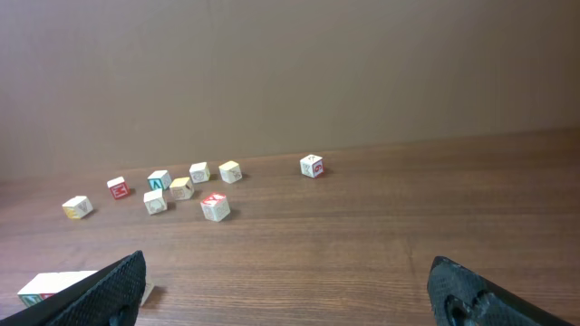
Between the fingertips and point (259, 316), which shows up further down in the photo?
point (259, 316)

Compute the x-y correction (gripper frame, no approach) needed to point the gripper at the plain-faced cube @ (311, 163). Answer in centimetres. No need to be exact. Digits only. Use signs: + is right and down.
(4, 15)

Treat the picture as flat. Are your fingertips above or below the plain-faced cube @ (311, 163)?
below

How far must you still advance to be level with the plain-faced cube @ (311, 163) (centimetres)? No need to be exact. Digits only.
40

